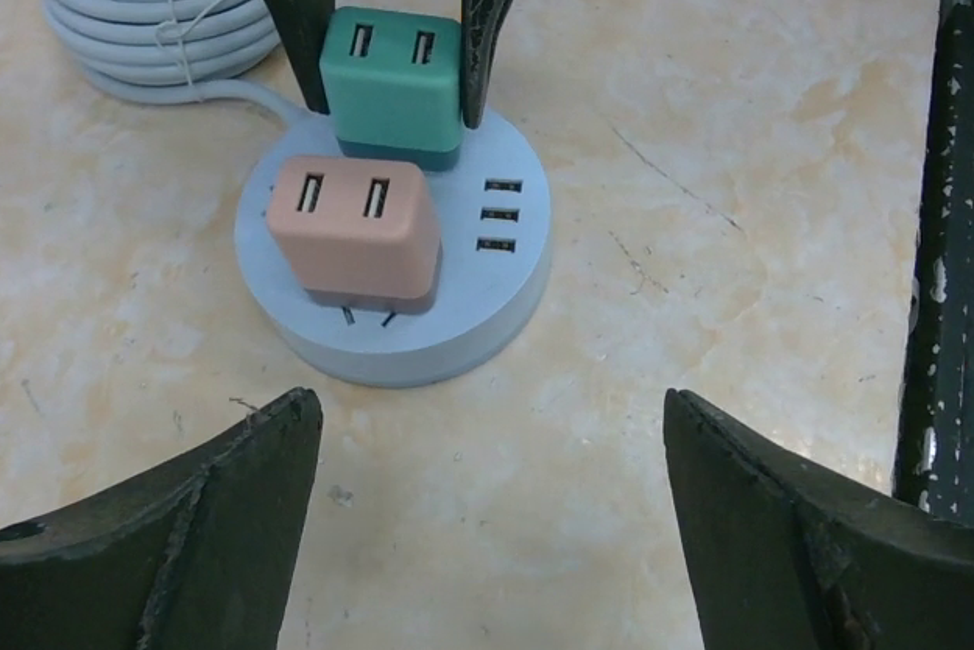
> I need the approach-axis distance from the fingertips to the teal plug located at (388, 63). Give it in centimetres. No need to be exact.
9 cm
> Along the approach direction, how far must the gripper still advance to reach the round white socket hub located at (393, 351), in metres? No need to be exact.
0.05 m
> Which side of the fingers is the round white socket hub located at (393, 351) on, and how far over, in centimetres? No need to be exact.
left by 3 cm
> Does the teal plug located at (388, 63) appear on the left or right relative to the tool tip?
left
